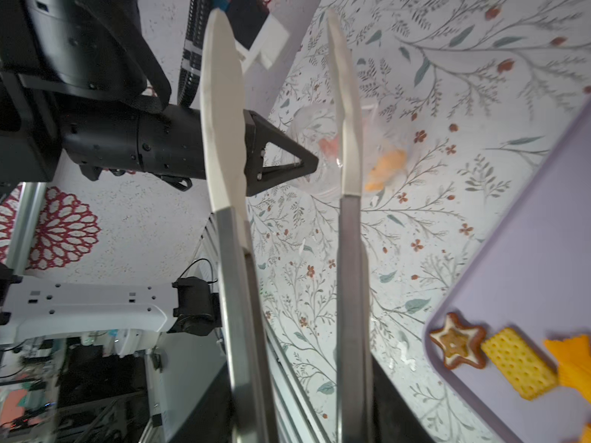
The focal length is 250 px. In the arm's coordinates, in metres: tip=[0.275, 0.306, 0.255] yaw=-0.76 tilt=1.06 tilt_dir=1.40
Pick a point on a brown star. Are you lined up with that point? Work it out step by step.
Brown star: at (458, 346)
Spot straight below the gripper: (467, 338)
Offset right in the image: about -0.008 m
Offset up in the image: about -0.006 m
Image right, in the arm's axes = (cos(yaw), sin(yaw)) = (cos(-0.76), sin(-0.76)) = (0.725, -0.689)
Image up, in the arm's axes = (-sin(yaw), cos(yaw)) = (0.689, 0.725)
Move = offset right * image right + offset up * image up = -0.008 * (0.725, -0.689) + (-0.006) * (0.689, 0.725) = (-0.010, 0.001) m
Target = tip + move = (0.275, 0.306) + (-0.010, 0.001) = (0.265, 0.307) m
Length of the move = sqrt((-0.010)^2 + 0.001^2) = 0.010 m
Lined up (within 0.02 m)? 0.010 < 0.02, so yes
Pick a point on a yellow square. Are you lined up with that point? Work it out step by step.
Yellow square: at (518, 363)
Spot straight below the gripper: (467, 338)
Offset right in the image: about 0.035 m
Offset up in the image: about -0.016 m
Image right, in the arm's axes = (cos(yaw), sin(yaw)) = (cos(-0.76), sin(-0.76)) = (0.725, -0.689)
Image up, in the arm's axes = (-sin(yaw), cos(yaw)) = (0.689, 0.725)
Move = offset right * image right + offset up * image up = 0.035 * (0.725, -0.689) + (-0.016) * (0.689, 0.725) = (0.014, -0.036) m
Target = tip + move = (0.275, 0.306) + (0.014, -0.036) = (0.289, 0.270) m
Length of the move = sqrt(0.014^2 + (-0.036)^2) = 0.039 m
Lined up (within 0.02 m)? 0.039 >= 0.02, so no
